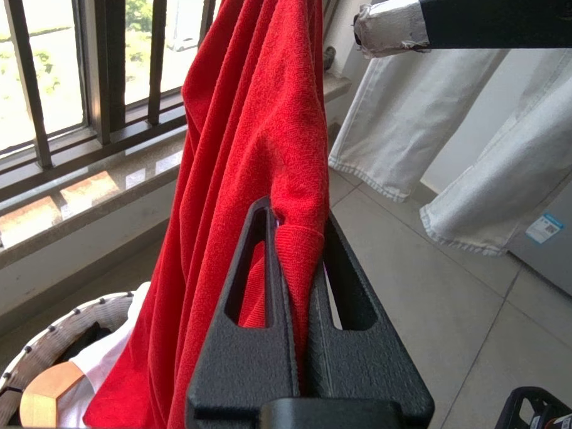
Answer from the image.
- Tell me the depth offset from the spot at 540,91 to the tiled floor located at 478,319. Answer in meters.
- about 0.571 m
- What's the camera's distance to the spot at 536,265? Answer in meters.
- about 1.313 m
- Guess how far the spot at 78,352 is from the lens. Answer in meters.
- about 0.565 m
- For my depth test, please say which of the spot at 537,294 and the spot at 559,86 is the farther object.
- the spot at 537,294
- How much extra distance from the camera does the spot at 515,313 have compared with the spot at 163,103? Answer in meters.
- about 0.311 m
